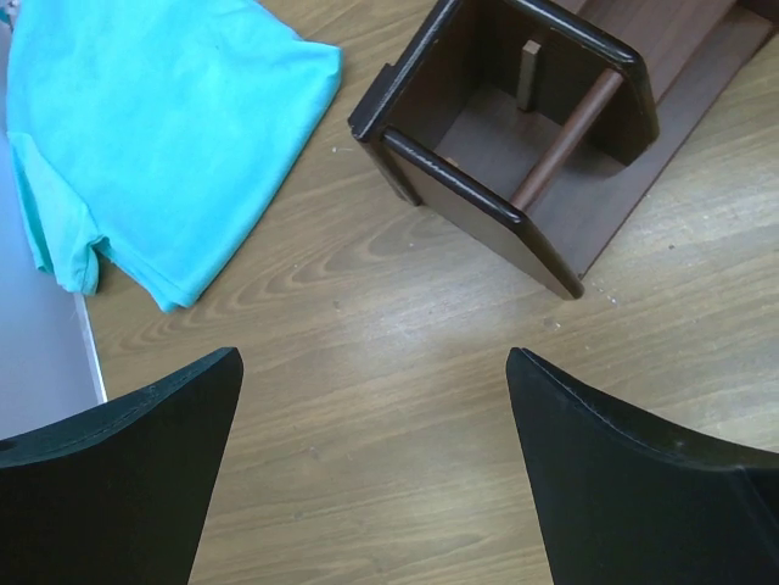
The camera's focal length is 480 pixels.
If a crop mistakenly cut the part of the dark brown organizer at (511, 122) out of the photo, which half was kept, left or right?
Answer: left
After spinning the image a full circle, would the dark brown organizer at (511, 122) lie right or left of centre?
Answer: right
